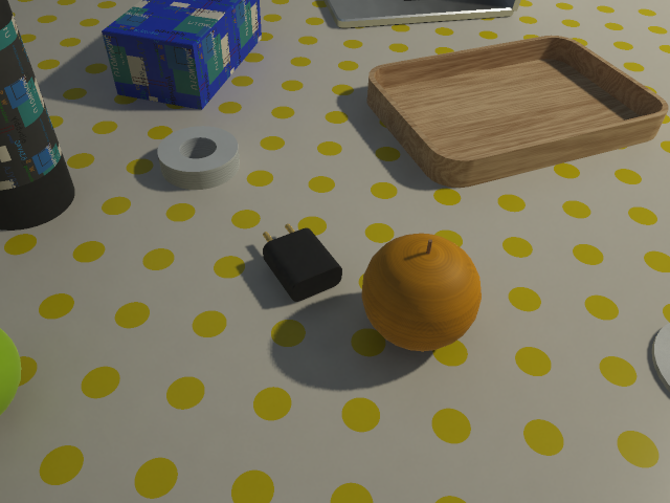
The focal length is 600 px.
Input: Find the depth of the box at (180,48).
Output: 0.557 meters
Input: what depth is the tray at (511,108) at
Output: 0.612 meters
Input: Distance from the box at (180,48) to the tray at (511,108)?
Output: 0.333 meters
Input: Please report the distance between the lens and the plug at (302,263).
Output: 0.421 meters
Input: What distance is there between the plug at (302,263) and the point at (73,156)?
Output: 0.261 meters
